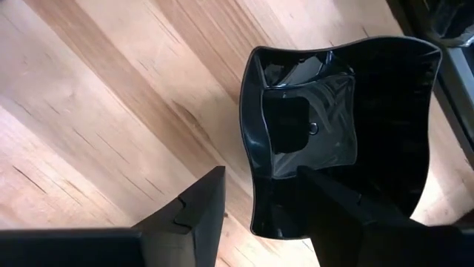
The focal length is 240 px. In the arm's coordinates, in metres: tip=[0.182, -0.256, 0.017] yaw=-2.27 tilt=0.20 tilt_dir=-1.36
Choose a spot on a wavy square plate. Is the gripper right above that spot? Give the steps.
Wavy square plate: pixel (348, 127)
Where the gripper would land: (263, 173)
Gap right in the picture ≈ 0.048 m
Gap up in the picture ≈ 0.017 m
Picture right, in the arm's axes = (cos(yaw), sin(yaw)) = (cos(-2.27), sin(-2.27)) = (-0.644, -0.765)
Picture up, in the arm's axes = (-sin(yaw), cos(yaw)) = (0.765, -0.644)
Move = gap right · picture right + gap up · picture up = 0.048 · (-0.644, -0.765) + 0.017 · (0.765, -0.644) = (-0.018, -0.048) m
Target = tip + move = (0.182, -0.256) + (-0.018, -0.048) = (0.164, -0.304) m
Length of the move = √((-0.018)² + (-0.048)²) = 0.051 m
Lined up (within 0.02 m)? 0.051 ≥ 0.02, so no
